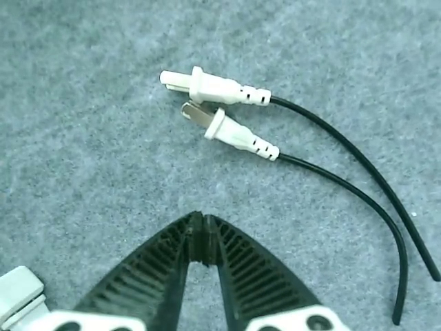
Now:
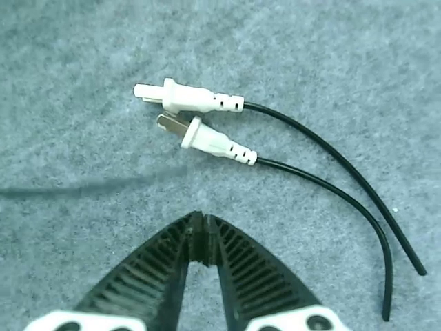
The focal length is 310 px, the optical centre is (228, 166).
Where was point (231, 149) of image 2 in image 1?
[254, 143]
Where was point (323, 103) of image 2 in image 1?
[349, 102]
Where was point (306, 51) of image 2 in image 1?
[337, 48]
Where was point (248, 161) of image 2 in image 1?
[270, 156]
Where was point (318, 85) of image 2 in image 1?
[346, 84]
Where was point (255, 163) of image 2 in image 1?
[276, 158]
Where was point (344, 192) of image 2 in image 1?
[364, 193]
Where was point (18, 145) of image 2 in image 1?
[34, 125]
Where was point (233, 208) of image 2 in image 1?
[250, 203]
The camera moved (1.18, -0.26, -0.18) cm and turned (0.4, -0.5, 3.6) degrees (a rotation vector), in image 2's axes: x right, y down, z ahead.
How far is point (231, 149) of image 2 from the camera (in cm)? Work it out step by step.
Match in image 1: (254, 143)
Lens distortion: small
Corrected for the turn = (254, 143) rotated by (-0.4, 0.5, -3.6) degrees = (255, 143)
Shift in x = 255 - 231 = 24 px
Pixels from centre = 255 - 228 = 27 px
Depth = (focal length × move right - pixels from centre × move ahead) / shift = (310 × 1.18 - 27 × (-0.18)) / 24 = (365.8 - (-4.86)) / 24 = 370.66 / 24 = 15.4 cm
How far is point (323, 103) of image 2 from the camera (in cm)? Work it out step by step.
Match in image 1: (349, 102)
Lens distortion: small
Corrected for the turn = (349, 102) rotated by (-0.4, 0.5, -3.6) degrees = (348, 96)
Shift in x = 348 - 323 = 25 px
Pixels from centre = 348 - 228 = 120 px
Depth = (focal length × move right - pixels from centre × move ahead) / shift = (310 × 1.18 - 120 × (-0.18)) / 25 = (365.8 - (-21.6)) / 25 = 387.4 / 25 = 15.5 cm
